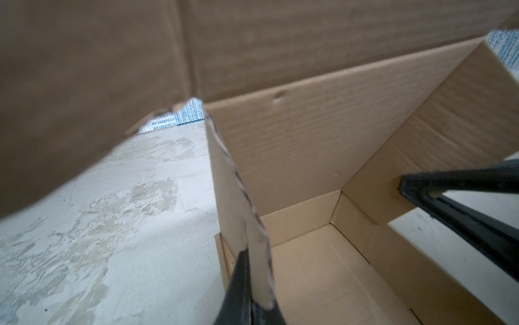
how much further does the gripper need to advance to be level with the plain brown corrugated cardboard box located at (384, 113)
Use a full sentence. Measured along the approach axis, the fingertips are short of the plain brown corrugated cardboard box located at (384, 113) by 0.040 metres.
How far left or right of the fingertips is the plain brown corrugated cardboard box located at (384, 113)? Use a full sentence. The left-right offset of the plain brown corrugated cardboard box located at (384, 113) with respect to the end effector is 0.076 metres right.
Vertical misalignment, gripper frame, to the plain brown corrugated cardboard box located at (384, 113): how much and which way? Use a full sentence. The up/down move of the end effector in its own frame that lines it up with the plain brown corrugated cardboard box located at (384, 113) is 0.063 metres up.
